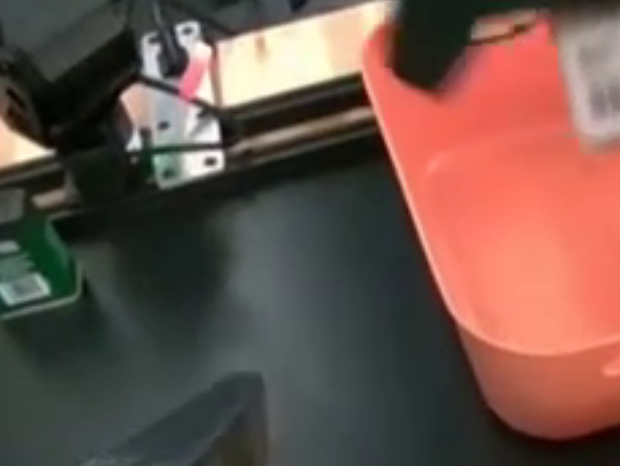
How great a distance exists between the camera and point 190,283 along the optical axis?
0.609m

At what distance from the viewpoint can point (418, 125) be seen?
0.602 metres

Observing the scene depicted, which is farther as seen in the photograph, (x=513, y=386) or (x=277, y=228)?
(x=277, y=228)

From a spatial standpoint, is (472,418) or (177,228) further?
(177,228)

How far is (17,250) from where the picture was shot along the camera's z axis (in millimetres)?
584

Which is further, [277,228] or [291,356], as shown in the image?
[277,228]

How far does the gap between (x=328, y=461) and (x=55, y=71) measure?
0.286m

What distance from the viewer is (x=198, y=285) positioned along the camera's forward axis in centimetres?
60.5

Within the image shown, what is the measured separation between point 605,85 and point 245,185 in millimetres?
339

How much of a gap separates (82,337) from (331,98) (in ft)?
0.832

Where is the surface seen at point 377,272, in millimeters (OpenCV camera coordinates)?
(46, 26, 581)

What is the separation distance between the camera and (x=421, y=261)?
0.578m

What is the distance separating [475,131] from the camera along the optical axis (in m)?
0.621

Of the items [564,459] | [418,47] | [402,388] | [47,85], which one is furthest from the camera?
[47,85]

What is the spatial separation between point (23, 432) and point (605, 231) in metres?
0.385

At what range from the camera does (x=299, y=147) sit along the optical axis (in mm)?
658

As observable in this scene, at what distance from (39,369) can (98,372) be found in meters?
0.041

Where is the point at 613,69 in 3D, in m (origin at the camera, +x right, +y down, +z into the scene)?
(0.129, -0.069, 0.363)

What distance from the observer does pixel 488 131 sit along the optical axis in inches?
24.47

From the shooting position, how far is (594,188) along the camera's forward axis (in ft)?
1.904

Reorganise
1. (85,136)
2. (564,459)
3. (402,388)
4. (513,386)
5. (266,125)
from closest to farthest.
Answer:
(513,386)
(564,459)
(402,388)
(85,136)
(266,125)

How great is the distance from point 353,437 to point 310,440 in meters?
0.025

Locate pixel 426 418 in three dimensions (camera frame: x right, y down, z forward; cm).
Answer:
(6.8, 10.7, 49.9)
